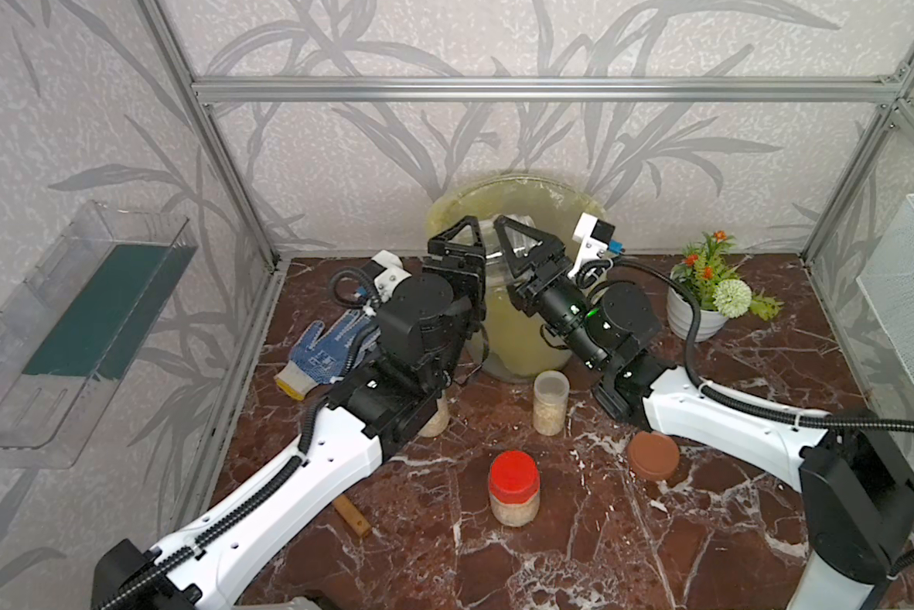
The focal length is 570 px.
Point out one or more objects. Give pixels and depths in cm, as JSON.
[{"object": "red-lidded oatmeal jar", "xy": [513, 479], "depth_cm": 78.0}, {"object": "small open oatmeal jar", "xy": [550, 399], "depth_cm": 91.6}]
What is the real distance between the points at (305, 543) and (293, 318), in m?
0.449
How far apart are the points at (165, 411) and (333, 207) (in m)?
0.492
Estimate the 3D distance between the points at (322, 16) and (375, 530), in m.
0.797
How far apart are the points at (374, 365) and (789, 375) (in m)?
0.795
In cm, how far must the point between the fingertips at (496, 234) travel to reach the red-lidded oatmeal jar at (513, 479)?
33.4
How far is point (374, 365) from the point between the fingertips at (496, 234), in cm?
23.4
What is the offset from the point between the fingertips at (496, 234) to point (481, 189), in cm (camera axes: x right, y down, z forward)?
-3.4, -10.5, 23.5
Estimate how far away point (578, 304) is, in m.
0.667
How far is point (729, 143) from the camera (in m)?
1.073
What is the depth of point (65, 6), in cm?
71.7
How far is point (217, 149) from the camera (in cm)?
102.6
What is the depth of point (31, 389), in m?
0.645
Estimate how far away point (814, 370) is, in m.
1.060
